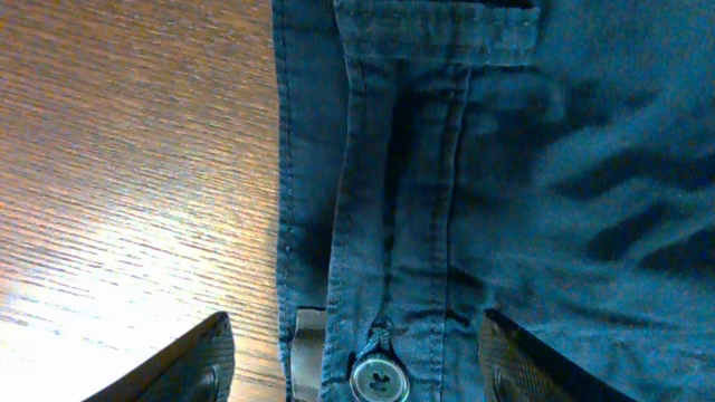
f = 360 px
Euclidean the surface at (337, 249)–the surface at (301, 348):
3.6cm
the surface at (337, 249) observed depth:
10.6cm
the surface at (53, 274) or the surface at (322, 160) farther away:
the surface at (53, 274)
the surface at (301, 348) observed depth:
11.5cm
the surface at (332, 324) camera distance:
11.1cm
